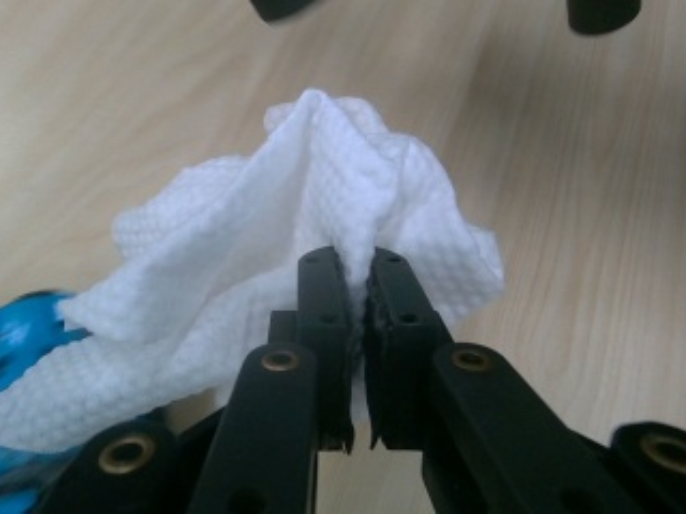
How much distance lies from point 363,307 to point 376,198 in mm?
24

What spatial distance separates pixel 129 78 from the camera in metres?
0.20

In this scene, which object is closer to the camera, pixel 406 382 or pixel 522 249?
pixel 406 382

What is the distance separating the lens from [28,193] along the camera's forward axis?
169 mm

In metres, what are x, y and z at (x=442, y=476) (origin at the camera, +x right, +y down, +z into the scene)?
(0.015, 0.032, 0.070)

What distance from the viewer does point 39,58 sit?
0.651ft

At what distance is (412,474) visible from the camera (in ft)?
0.48

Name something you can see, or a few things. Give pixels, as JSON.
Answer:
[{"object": "crumpled white textured wipe", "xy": [301, 225]}]

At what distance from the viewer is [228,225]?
0.11 metres

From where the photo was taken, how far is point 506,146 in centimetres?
21.6

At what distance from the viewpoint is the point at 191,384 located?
0.10 meters

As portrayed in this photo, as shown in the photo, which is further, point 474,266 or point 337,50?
point 337,50

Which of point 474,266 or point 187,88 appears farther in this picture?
point 187,88

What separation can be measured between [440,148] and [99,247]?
0.481 ft

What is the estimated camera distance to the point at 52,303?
135 mm

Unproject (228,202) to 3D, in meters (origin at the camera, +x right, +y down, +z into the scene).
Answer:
(-0.027, -0.013, 0.107)

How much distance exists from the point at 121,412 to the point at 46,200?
11.0cm

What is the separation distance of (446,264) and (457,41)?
182mm
